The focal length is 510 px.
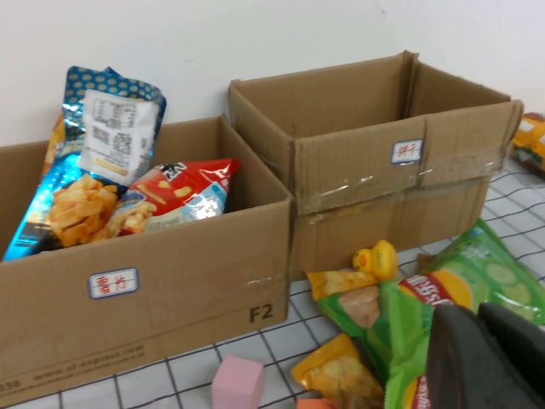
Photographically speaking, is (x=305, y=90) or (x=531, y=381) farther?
(x=305, y=90)

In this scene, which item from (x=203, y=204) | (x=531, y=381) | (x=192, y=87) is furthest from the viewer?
(x=192, y=87)

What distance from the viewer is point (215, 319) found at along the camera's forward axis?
495 millimetres

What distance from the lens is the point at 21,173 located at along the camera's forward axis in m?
0.55

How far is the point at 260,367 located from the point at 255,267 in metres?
0.09

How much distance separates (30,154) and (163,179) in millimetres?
145

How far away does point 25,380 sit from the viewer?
17.45 inches

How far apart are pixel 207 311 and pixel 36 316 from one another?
0.15 m

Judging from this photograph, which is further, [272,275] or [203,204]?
[203,204]

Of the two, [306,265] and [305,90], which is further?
[305,90]

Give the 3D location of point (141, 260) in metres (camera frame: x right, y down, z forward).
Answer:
(-0.104, 0.040, 0.421)

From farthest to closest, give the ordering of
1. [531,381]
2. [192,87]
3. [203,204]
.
[192,87], [203,204], [531,381]

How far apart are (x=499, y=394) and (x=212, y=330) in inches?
17.48

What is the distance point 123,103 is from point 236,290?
216 millimetres

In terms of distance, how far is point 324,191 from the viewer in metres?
0.53

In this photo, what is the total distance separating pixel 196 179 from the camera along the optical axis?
0.55m

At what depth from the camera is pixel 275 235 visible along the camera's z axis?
1.528ft

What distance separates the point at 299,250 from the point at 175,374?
18.1cm

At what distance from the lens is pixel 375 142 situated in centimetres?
51.7

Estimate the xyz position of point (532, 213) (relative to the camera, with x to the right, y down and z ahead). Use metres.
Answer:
(0.364, 0.002, 0.717)

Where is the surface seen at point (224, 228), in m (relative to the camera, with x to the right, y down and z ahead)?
(-0.038, 0.014, 0.438)

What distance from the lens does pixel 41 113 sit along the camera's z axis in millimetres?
565

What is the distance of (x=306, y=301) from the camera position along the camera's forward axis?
0.57 meters
